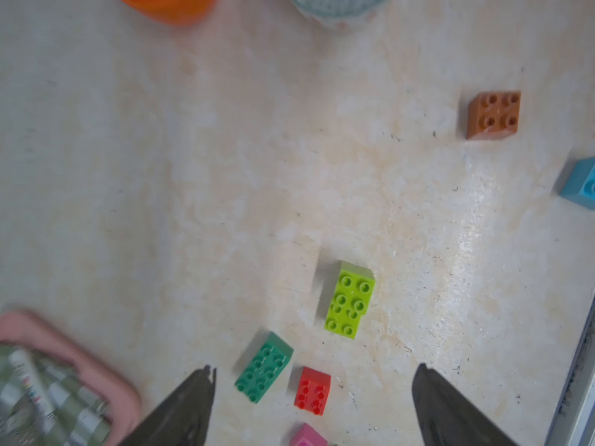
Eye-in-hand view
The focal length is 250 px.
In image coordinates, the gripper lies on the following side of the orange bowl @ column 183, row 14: right.
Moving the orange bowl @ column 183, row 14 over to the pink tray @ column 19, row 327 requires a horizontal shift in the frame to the left.
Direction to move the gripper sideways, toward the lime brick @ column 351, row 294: right.
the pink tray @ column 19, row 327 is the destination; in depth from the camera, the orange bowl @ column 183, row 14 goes farther
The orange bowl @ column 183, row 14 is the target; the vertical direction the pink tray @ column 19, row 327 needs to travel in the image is up.
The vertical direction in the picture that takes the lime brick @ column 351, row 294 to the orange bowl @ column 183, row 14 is up.
